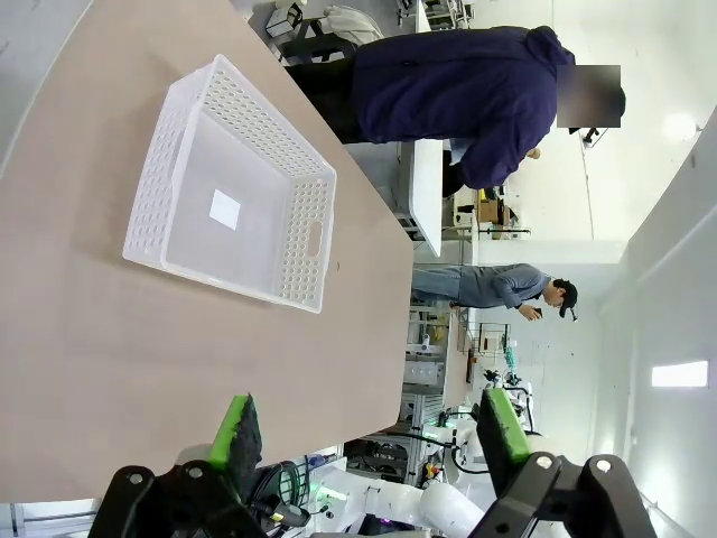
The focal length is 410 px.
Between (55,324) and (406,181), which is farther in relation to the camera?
(406,181)

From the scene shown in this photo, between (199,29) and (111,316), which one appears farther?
(199,29)

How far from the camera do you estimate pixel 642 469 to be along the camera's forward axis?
2365 millimetres

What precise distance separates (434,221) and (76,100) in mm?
1516

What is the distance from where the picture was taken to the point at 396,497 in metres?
0.947

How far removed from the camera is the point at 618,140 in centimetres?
342.9

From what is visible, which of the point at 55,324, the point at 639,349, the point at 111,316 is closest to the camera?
the point at 55,324

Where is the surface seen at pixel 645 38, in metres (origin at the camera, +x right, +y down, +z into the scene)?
(3.249, -2.666, 3.172)

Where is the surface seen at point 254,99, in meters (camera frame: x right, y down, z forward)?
(-0.112, -0.190, 0.403)

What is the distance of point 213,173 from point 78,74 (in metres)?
0.203

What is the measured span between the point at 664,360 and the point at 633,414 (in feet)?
2.400

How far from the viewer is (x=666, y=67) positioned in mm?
3083

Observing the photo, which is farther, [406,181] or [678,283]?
[678,283]

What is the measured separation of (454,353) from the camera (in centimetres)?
306.7

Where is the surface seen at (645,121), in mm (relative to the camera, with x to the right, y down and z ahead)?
(3002, -1599, 3265)

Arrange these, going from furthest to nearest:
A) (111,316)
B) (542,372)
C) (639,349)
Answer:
(542,372), (639,349), (111,316)

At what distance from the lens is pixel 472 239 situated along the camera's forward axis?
4078 millimetres

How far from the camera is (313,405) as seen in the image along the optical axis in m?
0.675

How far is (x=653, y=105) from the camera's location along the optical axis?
3206 millimetres

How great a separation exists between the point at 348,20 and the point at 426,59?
124.8 centimetres

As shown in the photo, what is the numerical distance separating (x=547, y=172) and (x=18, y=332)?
438.5 centimetres

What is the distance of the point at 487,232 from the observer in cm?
405.6

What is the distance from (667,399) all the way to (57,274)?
324.2 centimetres
